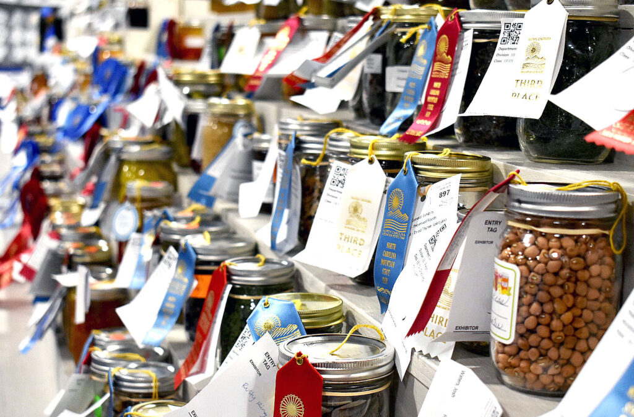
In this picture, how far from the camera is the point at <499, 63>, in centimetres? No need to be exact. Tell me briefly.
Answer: Somewhere near 89 centimeters.
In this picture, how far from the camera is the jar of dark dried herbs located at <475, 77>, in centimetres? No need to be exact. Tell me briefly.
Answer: Somewhere near 95 centimeters.
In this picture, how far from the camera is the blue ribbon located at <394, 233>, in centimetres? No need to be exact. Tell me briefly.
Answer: Somewhere near 89 centimeters.
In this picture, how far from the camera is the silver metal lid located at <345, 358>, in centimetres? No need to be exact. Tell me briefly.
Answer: Somewhere near 82 centimeters.
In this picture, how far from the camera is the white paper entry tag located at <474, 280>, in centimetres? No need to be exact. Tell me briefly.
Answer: Somewhere near 81 centimeters.
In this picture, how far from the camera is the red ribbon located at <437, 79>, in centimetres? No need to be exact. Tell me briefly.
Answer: Somewhere near 96 centimeters.
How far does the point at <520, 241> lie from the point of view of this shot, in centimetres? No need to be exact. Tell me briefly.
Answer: 74 centimeters or so.
